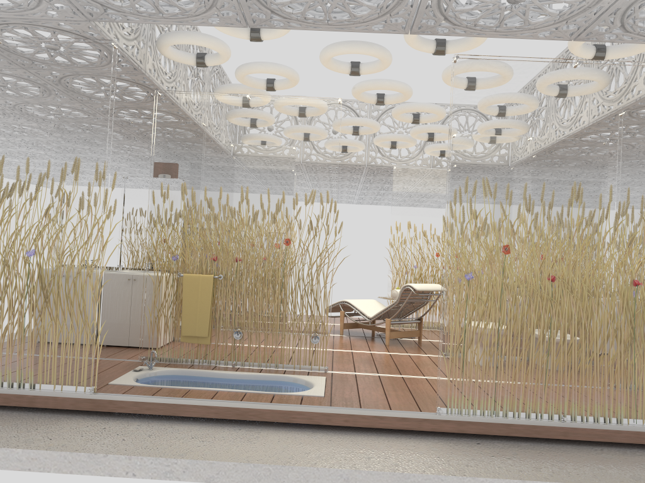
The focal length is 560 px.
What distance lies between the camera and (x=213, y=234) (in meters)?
5.31

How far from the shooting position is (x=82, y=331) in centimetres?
406

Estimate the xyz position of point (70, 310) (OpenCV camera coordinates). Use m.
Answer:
(-1.84, 0.51, 4.07)

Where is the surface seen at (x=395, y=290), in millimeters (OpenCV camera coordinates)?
(925, 629, 7103)

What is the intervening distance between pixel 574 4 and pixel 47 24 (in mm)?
3860

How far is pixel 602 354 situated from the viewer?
156 inches

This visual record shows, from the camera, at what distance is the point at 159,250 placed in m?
5.32

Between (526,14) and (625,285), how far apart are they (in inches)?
79.3

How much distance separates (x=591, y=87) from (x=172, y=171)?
12.0 ft

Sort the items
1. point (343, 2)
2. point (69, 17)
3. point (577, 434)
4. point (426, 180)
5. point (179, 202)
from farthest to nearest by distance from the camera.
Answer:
point (426, 180) > point (179, 202) > point (69, 17) > point (577, 434) > point (343, 2)

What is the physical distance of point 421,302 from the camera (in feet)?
24.1

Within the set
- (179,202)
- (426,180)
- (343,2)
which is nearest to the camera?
(343,2)

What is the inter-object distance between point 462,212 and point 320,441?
1883 mm

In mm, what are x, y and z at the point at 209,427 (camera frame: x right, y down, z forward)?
(-805, 1324, 3975)

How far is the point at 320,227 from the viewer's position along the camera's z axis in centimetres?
529

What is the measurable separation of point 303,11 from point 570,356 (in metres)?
3.07

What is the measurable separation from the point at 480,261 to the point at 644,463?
66.2 inches

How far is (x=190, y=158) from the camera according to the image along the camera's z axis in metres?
5.34

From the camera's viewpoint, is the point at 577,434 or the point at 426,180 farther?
the point at 426,180

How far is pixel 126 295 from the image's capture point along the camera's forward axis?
19.7 feet

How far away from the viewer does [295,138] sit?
5.32m

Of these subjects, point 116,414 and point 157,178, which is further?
point 157,178

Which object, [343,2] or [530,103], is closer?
[343,2]
